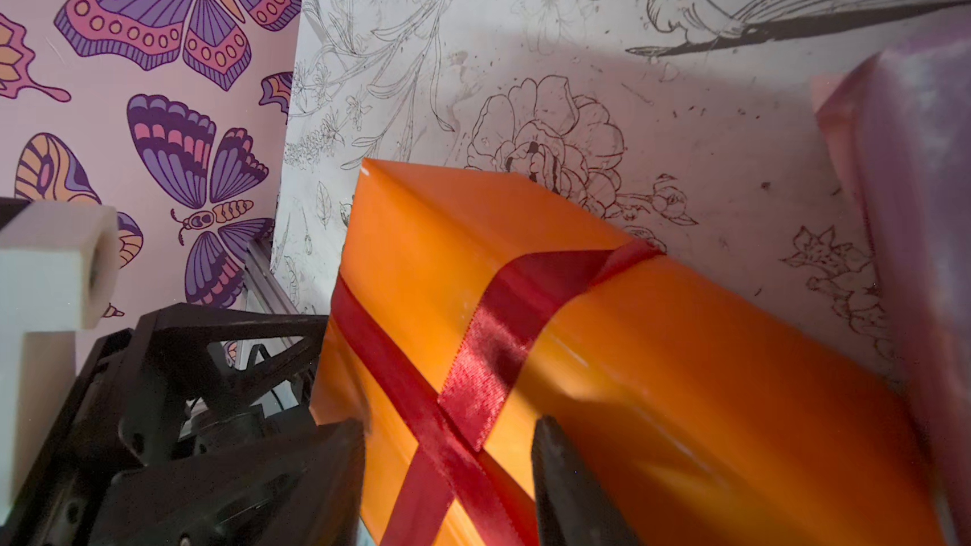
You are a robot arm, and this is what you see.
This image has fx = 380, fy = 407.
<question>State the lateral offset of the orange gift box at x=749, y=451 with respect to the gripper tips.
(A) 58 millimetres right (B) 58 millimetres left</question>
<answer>(A) 58 millimetres right</answer>
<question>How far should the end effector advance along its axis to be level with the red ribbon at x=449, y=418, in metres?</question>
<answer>0.021 metres</answer>
